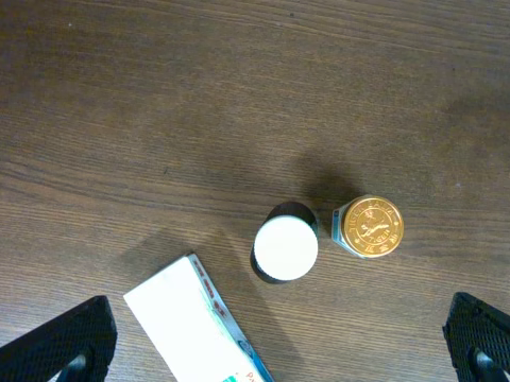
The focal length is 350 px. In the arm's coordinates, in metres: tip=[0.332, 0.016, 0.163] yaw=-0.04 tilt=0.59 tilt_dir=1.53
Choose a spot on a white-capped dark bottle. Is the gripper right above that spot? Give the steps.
White-capped dark bottle: at (285, 247)
Going straight down, the gripper lands at: (281, 282)
Offset right in the picture ≈ 0.001 m
Offset up in the picture ≈ 0.016 m
Picture right, in the arm's axes = (cos(yaw), sin(yaw)) = (cos(-0.04), sin(-0.04)) = (0.999, -0.040)
Picture up, in the arm's axes = (-sin(yaw), cos(yaw)) = (0.040, 0.999)
Move = offset right · picture right + offset up · picture up = 0.001 · (0.999, -0.040) + 0.016 · (0.040, 0.999) = (0.002, 0.016) m
New position = tip + move = (0.332, 0.016) + (0.002, 0.016) = (0.334, 0.032) m
Distance to move = √(0.002² + 0.016²) = 0.016 m
Lined up (within 0.02 m)? 0.016 < 0.02, so yes
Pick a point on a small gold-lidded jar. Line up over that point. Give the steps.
Small gold-lidded jar: at (368, 225)
Going straight down, the gripper lands at: (281, 282)
Offset right in the picture ≈ 0.055 m
Offset up in the picture ≈ 0.029 m
Picture right, in the arm's axes = (cos(yaw), sin(yaw)) = (cos(-0.04), sin(-0.04)) = (0.999, -0.040)
Picture up, in the arm's axes = (-sin(yaw), cos(yaw)) = (0.040, 0.999)
Move = offset right · picture right + offset up · picture up = 0.055 · (0.999, -0.040) + 0.029 · (0.040, 0.999) = (0.056, 0.027) m
New position = tip + move = (0.332, 0.016) + (0.056, 0.027) = (0.388, 0.043) m
Distance to move = √(0.056² + 0.027²) = 0.062 m
Already lined up (within 0.02 m)? 0.062 ≥ 0.02, so no
